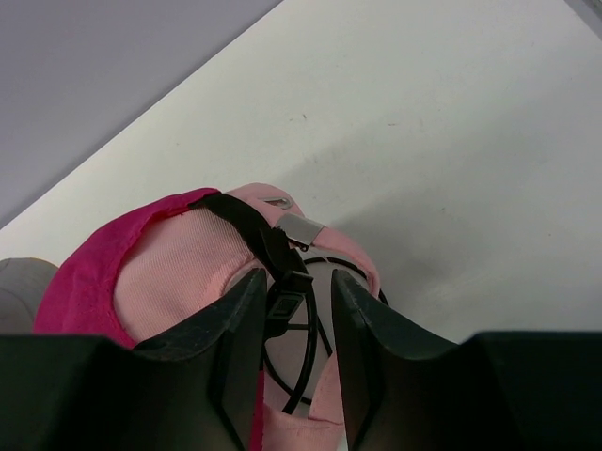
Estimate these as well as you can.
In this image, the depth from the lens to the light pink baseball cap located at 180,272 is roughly 155 mm.
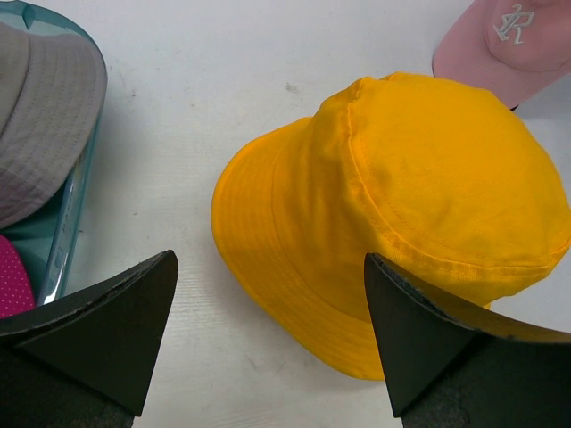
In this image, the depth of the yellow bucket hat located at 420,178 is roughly 165 mm.
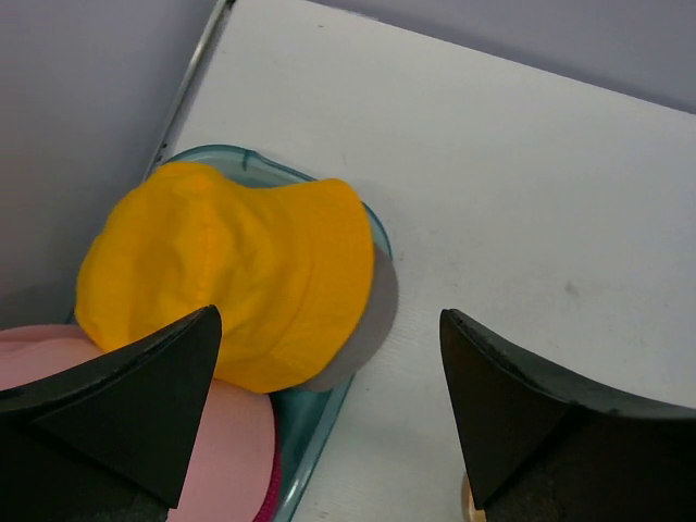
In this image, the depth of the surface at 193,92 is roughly 516 mm.
